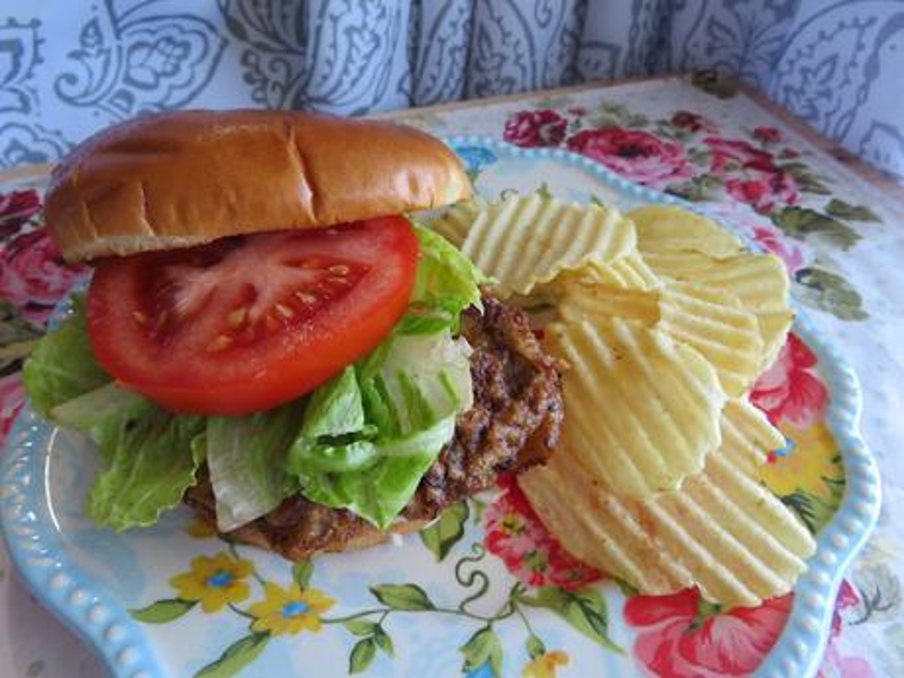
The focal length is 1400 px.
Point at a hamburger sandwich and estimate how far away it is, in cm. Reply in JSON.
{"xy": [283, 331], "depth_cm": 31.6}
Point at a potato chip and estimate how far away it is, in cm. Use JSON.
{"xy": [680, 523], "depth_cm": 34.4}
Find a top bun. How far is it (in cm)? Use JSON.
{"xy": [238, 177], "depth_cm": 31.5}
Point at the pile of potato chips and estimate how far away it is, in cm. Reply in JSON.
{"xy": [651, 388], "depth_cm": 35.4}
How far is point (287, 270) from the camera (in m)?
0.327
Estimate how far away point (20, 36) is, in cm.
46.0
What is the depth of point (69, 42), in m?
0.471
